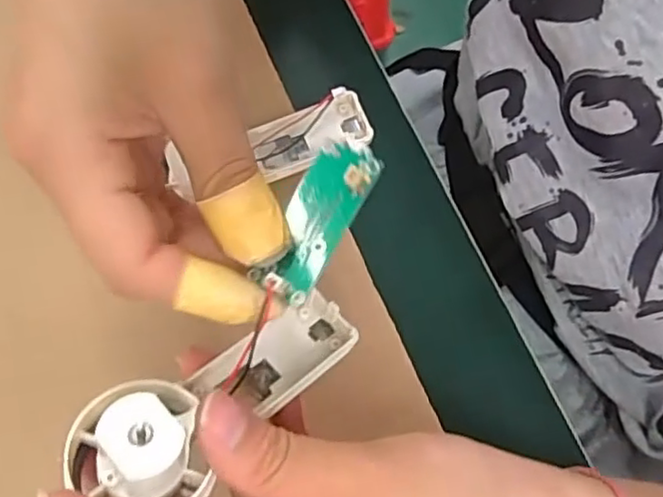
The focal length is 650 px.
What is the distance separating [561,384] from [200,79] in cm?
24.0

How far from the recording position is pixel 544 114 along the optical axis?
0.824 feet

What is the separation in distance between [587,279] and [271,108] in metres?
0.150

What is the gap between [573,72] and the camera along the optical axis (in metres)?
0.223

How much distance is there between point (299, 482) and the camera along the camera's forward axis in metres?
0.166

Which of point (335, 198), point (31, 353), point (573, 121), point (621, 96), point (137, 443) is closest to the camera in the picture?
point (137, 443)

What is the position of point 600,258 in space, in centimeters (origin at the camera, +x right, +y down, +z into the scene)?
(9.7, 0.3, 23.6)

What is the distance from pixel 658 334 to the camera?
218 millimetres

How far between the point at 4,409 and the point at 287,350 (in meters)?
0.128

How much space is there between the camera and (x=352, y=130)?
0.281 meters

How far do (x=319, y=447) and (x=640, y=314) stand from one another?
12.4cm

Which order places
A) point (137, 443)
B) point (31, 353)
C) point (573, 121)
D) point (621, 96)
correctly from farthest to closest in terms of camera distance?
point (31, 353), point (573, 121), point (621, 96), point (137, 443)

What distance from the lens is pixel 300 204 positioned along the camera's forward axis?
7.44 inches

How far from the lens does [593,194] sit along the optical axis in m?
0.238

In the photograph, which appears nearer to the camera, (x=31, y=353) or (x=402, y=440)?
(x=402, y=440)

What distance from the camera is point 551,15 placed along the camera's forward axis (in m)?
0.223

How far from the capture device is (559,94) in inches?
9.31

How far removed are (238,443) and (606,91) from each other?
15.9cm

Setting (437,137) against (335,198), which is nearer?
(335,198)

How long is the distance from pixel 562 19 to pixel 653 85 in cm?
3.9

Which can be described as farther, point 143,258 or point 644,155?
point 644,155

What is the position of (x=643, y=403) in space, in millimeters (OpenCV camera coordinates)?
(134, 67, 282)

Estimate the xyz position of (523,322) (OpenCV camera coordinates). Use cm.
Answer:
(9.5, 3.7, 32.4)
